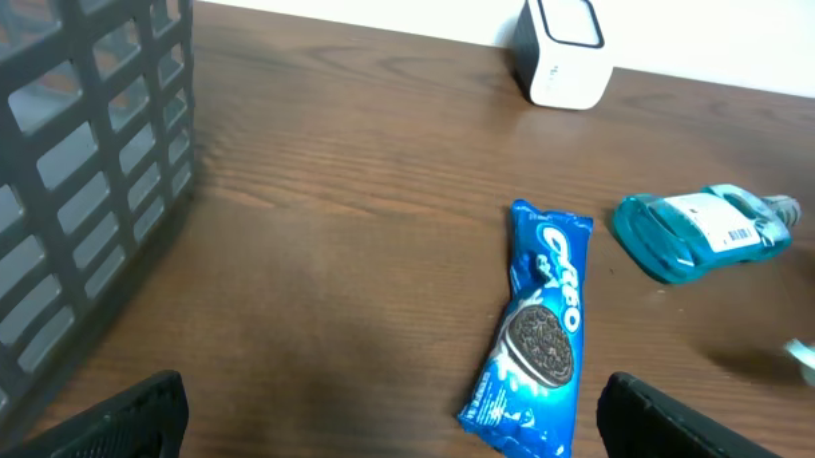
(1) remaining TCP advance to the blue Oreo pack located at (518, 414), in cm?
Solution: about 8.5 cm
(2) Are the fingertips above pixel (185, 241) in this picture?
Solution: no
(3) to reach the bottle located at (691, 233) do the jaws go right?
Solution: yes
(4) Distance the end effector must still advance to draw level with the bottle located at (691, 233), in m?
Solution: about 0.219 m
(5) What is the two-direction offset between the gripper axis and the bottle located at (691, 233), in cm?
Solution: 22.3 cm to the right, 6.3 cm down
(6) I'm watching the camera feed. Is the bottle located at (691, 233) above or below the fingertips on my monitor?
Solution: above
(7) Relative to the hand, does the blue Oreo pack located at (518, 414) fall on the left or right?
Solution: right
